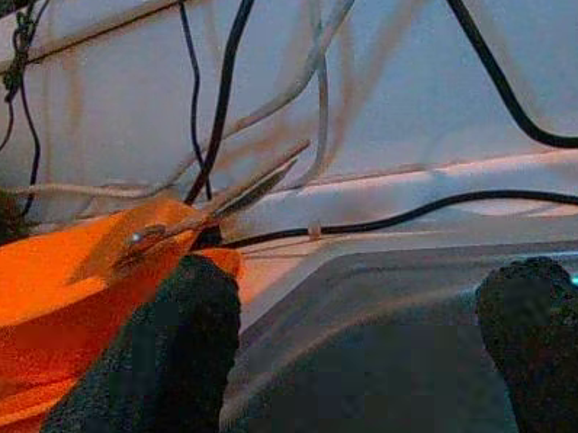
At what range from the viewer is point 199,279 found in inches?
3.81

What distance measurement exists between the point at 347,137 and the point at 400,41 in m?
0.076

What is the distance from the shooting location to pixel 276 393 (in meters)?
0.269

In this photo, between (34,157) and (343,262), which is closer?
(343,262)

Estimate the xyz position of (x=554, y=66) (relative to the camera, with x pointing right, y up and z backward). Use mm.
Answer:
(151, 86, -332)

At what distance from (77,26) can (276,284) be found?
0.292m

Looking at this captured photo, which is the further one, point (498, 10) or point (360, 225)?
point (360, 225)

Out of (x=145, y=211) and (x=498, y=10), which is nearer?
(x=498, y=10)

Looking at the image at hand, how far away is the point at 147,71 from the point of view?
19.79 inches

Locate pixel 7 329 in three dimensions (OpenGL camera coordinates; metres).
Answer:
(-0.123, -0.050, -0.260)

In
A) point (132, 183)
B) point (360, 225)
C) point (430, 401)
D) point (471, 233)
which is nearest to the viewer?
point (430, 401)

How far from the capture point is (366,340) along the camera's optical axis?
0.302 metres

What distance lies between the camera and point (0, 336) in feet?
0.860

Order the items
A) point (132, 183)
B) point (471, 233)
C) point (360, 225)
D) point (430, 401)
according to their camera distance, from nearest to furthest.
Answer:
point (430, 401) < point (471, 233) < point (360, 225) < point (132, 183)

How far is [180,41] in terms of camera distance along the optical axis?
18.69 inches

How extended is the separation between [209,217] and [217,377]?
0.755 feet

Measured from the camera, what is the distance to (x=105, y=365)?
2.83 inches

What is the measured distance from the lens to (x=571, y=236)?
12.43 inches

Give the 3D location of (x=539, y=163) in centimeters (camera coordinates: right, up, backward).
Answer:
(15.4, 3.3, -35.5)

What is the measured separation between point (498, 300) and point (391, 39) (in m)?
0.318

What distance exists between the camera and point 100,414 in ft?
0.209

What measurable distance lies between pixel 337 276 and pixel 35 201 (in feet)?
1.308

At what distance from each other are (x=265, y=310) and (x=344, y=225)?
0.115 meters
